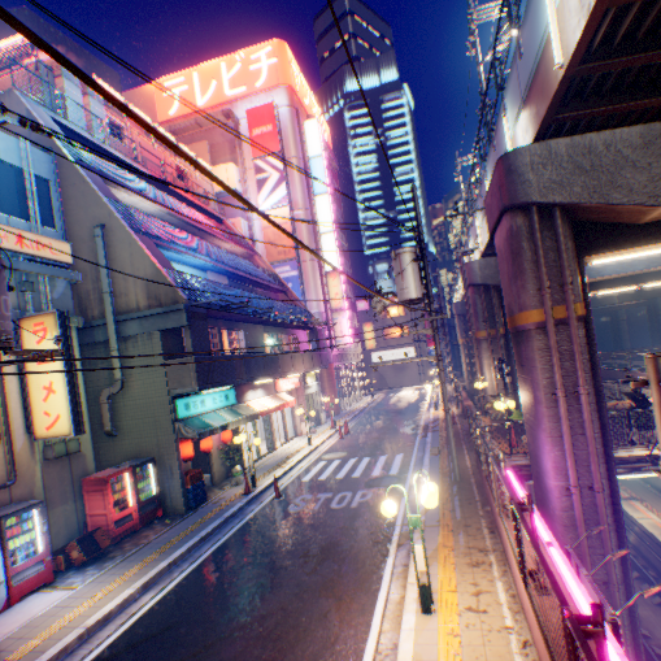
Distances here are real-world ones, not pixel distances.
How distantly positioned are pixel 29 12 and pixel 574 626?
8352 cm

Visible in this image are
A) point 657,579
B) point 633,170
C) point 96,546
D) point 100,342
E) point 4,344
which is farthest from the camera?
point 657,579

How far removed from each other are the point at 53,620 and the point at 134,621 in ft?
5.69

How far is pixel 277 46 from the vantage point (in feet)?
124

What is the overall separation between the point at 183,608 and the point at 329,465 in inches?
429

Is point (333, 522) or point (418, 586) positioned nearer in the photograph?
point (418, 586)

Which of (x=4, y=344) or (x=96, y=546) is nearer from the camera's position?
(x=4, y=344)

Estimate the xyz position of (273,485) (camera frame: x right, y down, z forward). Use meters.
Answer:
(-2.37, 6.49, 16.98)

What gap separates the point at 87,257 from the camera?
1587cm

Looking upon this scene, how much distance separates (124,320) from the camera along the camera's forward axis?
15.2 m

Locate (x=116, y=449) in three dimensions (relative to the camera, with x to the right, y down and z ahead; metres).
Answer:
(-7.88, 4.46, 15.24)

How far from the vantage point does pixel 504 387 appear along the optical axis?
62.7 feet

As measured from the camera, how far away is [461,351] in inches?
1811

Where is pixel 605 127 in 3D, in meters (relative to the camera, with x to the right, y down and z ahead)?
(7.20, -5.24, 11.06)

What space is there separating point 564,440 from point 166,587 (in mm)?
10514

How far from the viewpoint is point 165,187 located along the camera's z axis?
26254mm

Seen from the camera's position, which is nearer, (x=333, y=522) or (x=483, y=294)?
(x=333, y=522)

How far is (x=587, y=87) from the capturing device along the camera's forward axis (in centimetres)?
931

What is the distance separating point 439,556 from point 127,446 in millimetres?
11756

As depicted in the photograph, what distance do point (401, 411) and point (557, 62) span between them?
92.2 ft

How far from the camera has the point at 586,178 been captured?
10444 millimetres

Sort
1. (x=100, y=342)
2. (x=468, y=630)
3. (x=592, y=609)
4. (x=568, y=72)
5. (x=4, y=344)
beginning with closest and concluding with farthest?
(x=592, y=609), (x=468, y=630), (x=4, y=344), (x=568, y=72), (x=100, y=342)

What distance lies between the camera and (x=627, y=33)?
786 centimetres
